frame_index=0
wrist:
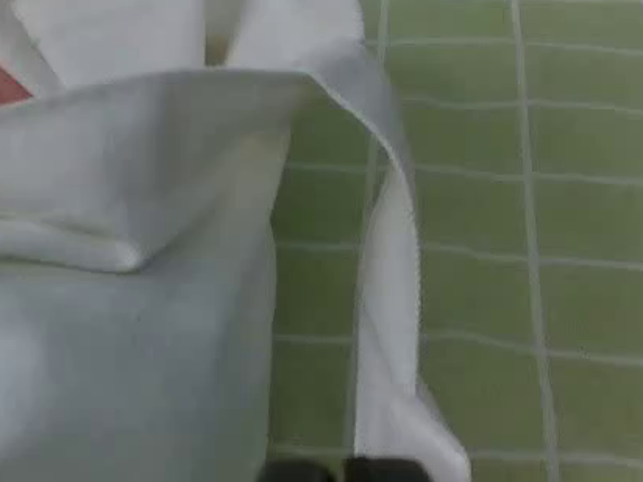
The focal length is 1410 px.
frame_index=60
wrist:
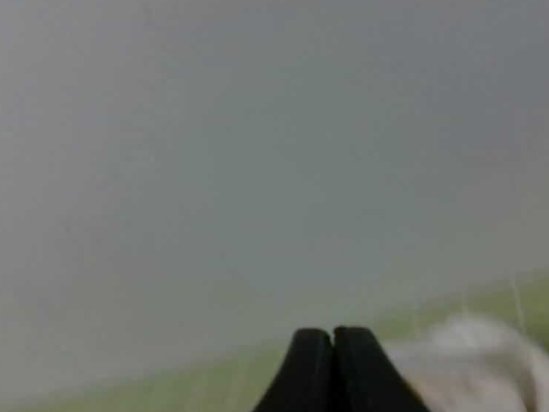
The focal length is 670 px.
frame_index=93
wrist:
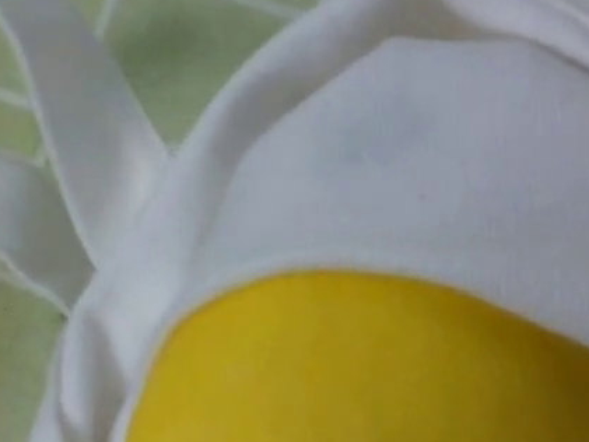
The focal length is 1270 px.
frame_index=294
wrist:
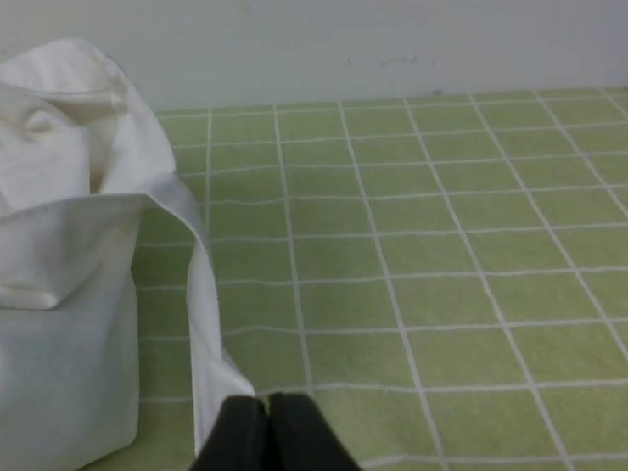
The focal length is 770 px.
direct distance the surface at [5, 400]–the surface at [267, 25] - 38.0 centimetres.
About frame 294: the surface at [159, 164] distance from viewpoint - 31.0 centimetres.
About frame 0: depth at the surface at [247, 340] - 28.5 centimetres.
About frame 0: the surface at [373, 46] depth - 50.0 centimetres.
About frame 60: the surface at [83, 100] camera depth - 52.6 centimetres.
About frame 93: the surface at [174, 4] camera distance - 29.1 centimetres.
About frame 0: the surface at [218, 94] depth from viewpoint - 26.0 centimetres.
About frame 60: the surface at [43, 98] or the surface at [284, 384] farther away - The surface at [43, 98].
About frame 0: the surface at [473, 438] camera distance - 35.0 centimetres.
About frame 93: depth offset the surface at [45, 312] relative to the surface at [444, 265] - 10.2 centimetres.
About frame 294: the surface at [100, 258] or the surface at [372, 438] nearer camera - The surface at [100, 258].
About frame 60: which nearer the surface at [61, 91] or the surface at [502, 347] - The surface at [502, 347].
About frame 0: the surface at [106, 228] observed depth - 25.2 centimetres.
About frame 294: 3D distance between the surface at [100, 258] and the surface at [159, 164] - 5.7 centimetres.
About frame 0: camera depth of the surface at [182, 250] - 27.0 centimetres.
